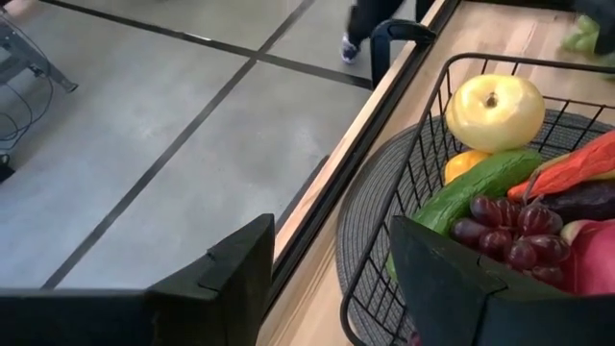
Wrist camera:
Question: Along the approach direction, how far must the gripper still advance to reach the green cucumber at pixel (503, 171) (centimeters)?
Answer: roughly 13.8cm

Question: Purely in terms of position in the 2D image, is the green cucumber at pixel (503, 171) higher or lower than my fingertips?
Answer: higher

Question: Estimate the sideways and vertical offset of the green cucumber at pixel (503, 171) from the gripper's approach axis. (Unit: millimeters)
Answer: right by 144mm, then down by 26mm

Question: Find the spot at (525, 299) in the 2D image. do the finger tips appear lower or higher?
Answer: higher

